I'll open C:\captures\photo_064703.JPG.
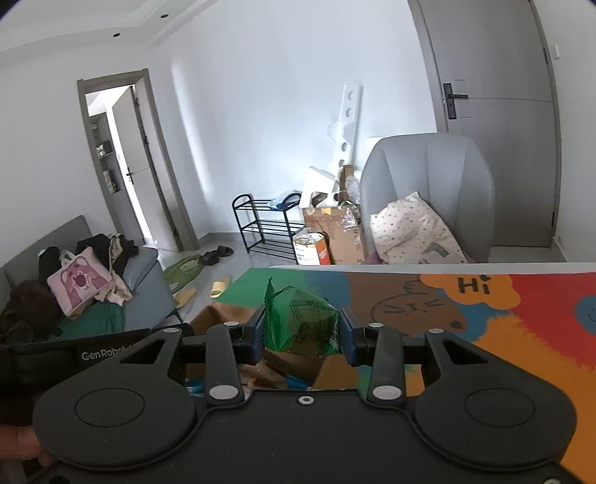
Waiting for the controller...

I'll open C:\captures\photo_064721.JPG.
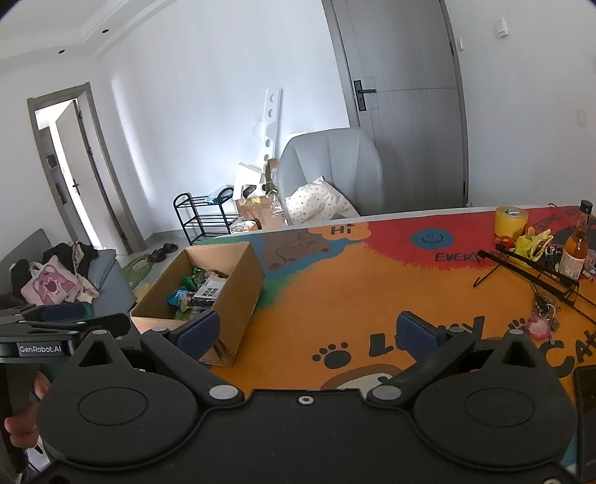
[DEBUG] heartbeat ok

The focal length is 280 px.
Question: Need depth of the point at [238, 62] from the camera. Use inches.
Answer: 71.0 inches.

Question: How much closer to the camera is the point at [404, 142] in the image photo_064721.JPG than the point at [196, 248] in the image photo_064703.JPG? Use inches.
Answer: 37.3 inches.

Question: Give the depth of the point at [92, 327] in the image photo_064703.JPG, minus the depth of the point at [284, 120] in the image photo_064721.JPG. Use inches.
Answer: -34.1 inches.

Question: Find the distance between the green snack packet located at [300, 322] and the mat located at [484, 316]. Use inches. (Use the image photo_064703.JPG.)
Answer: 12.0 inches.

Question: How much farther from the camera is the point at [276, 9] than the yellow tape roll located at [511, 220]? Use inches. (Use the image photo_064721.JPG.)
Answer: 41.8 inches.

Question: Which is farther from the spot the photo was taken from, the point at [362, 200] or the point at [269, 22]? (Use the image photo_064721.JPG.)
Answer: The point at [269, 22].

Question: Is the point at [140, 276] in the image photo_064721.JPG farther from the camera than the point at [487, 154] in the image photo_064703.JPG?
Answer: Yes.

